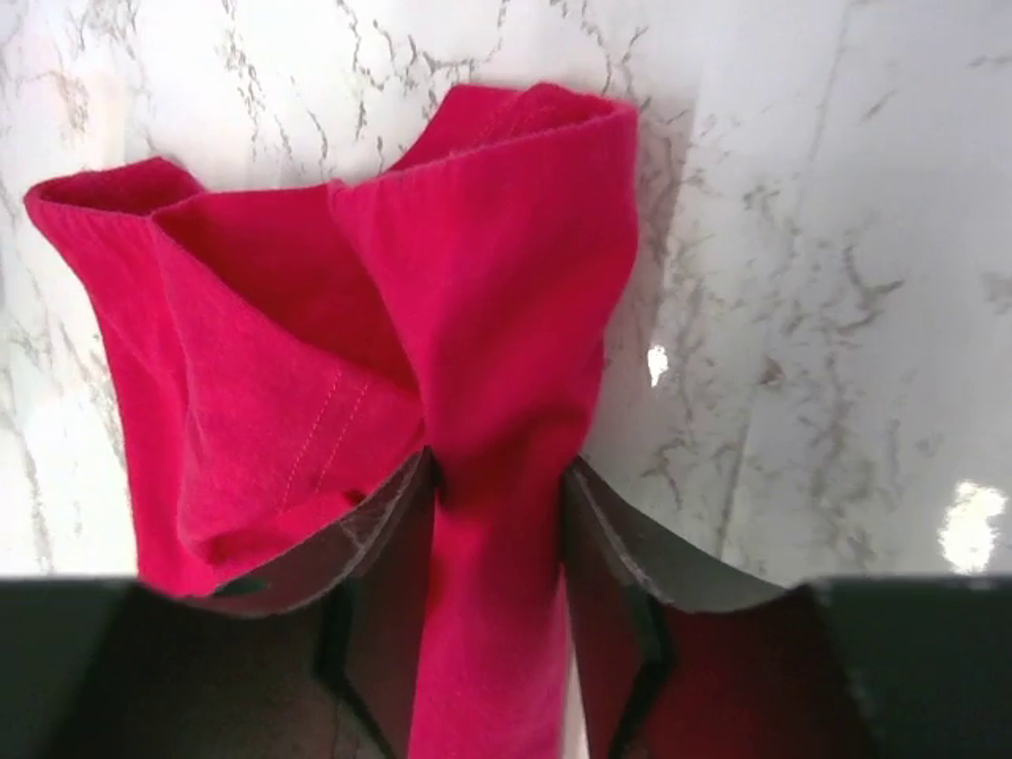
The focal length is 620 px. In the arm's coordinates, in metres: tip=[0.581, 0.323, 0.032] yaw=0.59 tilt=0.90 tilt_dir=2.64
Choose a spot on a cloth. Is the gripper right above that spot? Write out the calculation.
Cloth: at (304, 336)
Where the gripper would land: (495, 467)
Error right in the image ≈ -0.047 m
Error up in the image ≈ 0.031 m
Image right, in the arm's axes = (cos(yaw), sin(yaw)) = (cos(0.59), sin(0.59)) = (0.831, 0.556)
Image up, in the arm's axes = (-sin(yaw), cos(yaw)) = (-0.556, 0.831)
Move = error right × image right + error up × image up = -0.047 × (0.831, 0.556) + 0.031 × (-0.556, 0.831) = (-0.056, 0.000) m
Goal = tip + move = (0.581, 0.323) + (-0.056, 0.000) = (0.525, 0.323) m
Length of the move = √((-0.056)² + 0.000²) = 0.056 m
Lined up (within 0.02 m)? 0.056 ≥ 0.02, so no
